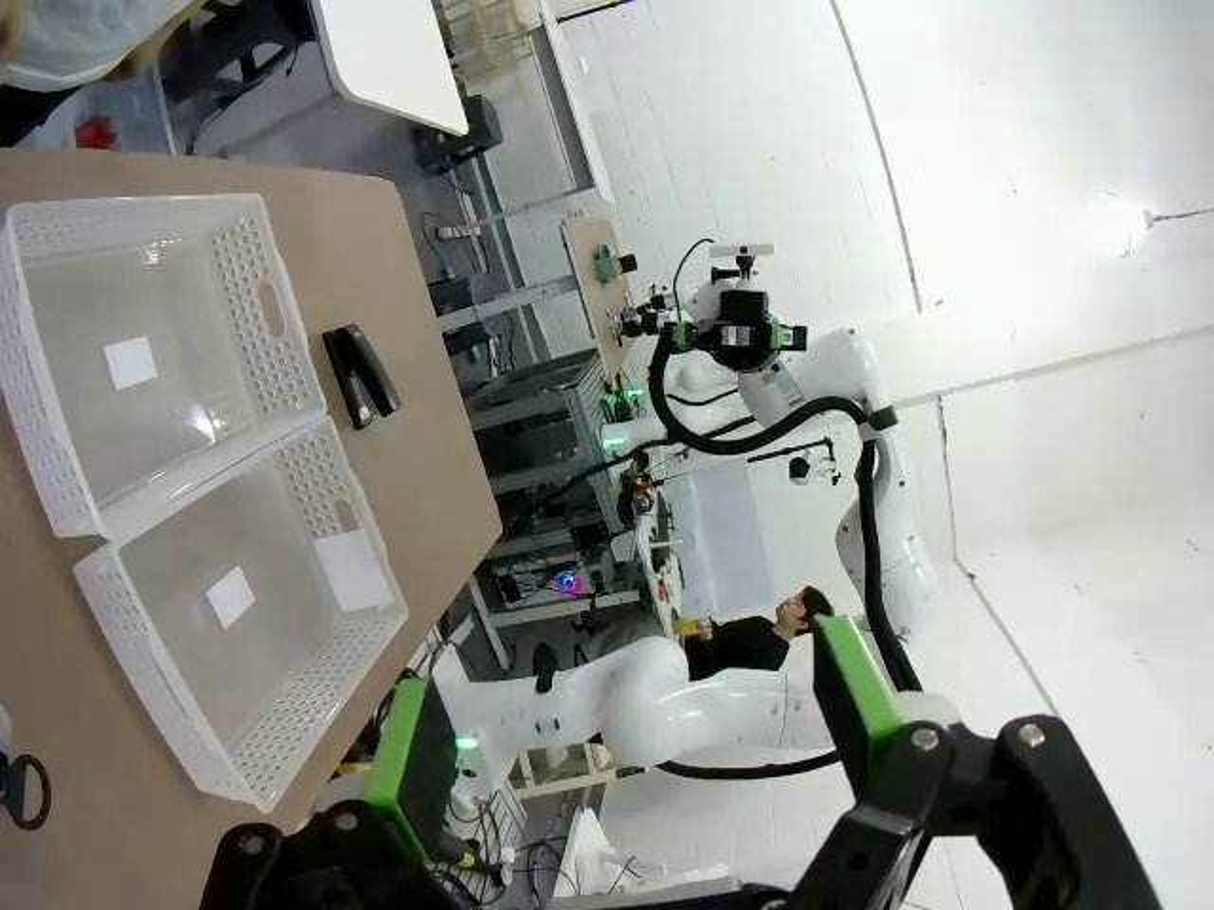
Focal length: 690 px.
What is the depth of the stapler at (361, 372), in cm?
77.3
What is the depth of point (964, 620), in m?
3.19
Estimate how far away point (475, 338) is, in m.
2.65
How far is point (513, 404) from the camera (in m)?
2.37
